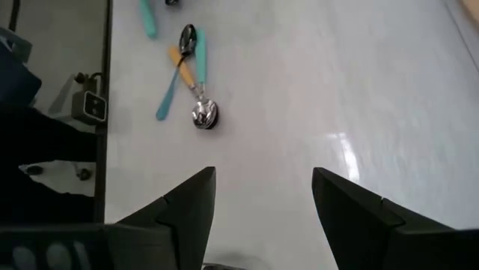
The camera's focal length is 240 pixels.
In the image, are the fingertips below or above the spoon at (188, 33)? below
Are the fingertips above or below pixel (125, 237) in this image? above
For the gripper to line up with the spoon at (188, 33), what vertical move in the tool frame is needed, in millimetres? up 76 millimetres
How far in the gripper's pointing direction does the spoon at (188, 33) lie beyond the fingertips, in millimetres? 355 millimetres
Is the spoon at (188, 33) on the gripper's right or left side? left
